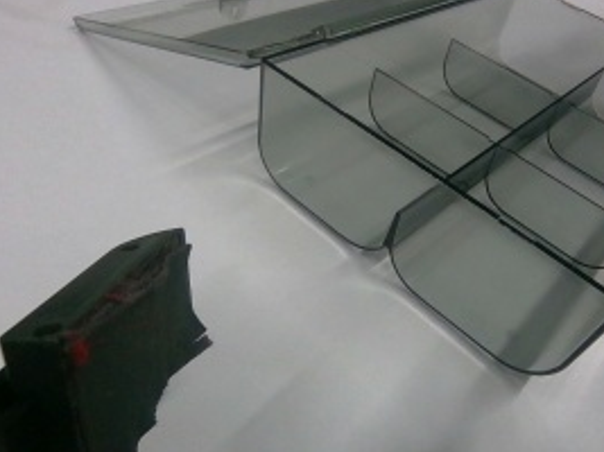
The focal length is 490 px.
Q: i need the depth for the point at x=412, y=109
(in inches) Round it.
A: 8 inches.
Q: How far away does the point at x=535, y=141 sit from the point where this was shot, in inches? Round it.
A: 8 inches.
Q: Given the point at x=356, y=331 and the point at x=123, y=317, return the one farther from the camera.
A: The point at x=356, y=331.
Q: Estimate the camera's range to the point at x=568, y=376. (in inches) Round it.
A: 5 inches.
Q: In this picture, how far from the camera is the point at x=132, y=186, in inches? Round it.
A: 7 inches.
Q: How far away does the point at x=399, y=202 sit from the point where this was shot, in inches? Round it.
A: 5 inches.
